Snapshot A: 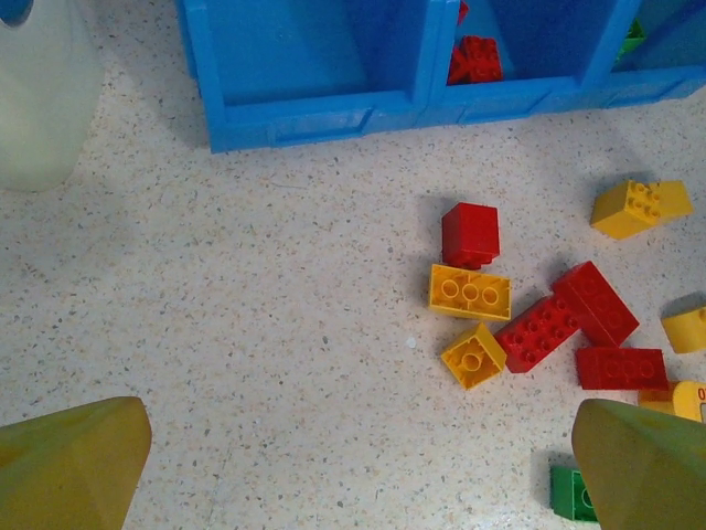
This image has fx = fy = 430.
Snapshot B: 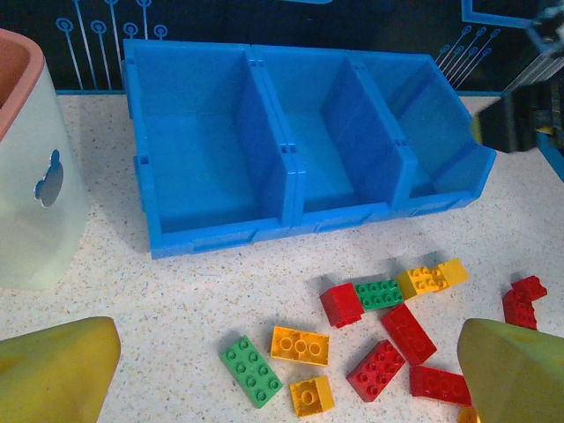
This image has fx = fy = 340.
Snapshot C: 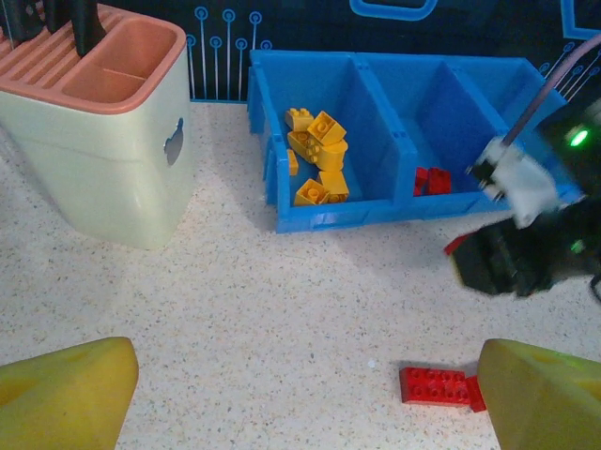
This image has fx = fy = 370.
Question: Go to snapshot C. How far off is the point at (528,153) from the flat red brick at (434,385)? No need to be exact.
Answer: About 42 centimeters.

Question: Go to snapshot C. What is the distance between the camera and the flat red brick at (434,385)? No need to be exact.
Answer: Roughly 36 centimeters.

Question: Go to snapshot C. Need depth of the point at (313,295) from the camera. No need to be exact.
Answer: Approximately 42 centimeters.

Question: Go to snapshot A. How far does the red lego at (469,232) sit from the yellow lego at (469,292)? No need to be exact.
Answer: I'd say 4 centimeters.

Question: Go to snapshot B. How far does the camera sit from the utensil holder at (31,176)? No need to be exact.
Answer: Its depth is about 24 centimeters.

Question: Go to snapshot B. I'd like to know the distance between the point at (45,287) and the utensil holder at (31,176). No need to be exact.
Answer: Just about 15 centimeters.

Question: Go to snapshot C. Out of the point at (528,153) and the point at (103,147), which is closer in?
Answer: The point at (103,147) is closest.

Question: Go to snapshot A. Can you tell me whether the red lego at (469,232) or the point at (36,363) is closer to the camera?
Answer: The point at (36,363) is closer to the camera.

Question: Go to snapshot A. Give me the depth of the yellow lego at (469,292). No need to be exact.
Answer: The camera is 32 centimeters from the yellow lego at (469,292).

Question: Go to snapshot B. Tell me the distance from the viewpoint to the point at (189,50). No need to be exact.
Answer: It's roughly 41 centimeters from the lens.

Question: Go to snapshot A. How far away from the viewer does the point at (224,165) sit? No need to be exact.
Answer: I'd estimate 32 centimeters.

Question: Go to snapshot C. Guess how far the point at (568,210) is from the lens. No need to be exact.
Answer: 28 centimeters or so.

